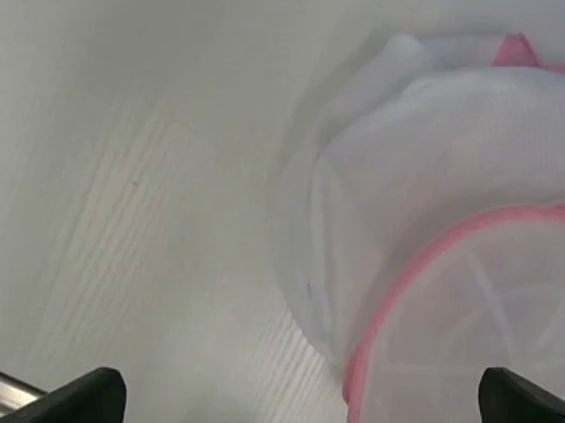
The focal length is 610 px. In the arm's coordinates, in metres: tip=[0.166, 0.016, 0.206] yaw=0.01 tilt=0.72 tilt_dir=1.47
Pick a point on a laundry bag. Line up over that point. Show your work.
Laundry bag: at (500, 230)
Going straight down, the gripper lands at: (269, 276)
Offset right in the picture ≈ 0.110 m
Offset up in the picture ≈ 0.029 m
Picture right, in the arm's axes = (cos(yaw), sin(yaw)) = (cos(0.01), sin(0.01)) = (1.000, 0.010)
Picture up, in the arm's axes = (-sin(yaw), cos(yaw)) = (-0.010, 1.000)
Move = offset right · picture right + offset up · picture up = 0.110 · (1.000, 0.010) + 0.029 · (-0.010, 1.000) = (0.110, 0.030) m
Goal = tip + move = (0.166, 0.016) + (0.110, 0.030) = (0.276, 0.046) m
Distance to move = √(0.110² + 0.030²) = 0.114 m
Lined up before the move (within 0.02 m)? 0.114 ≥ 0.02, so no
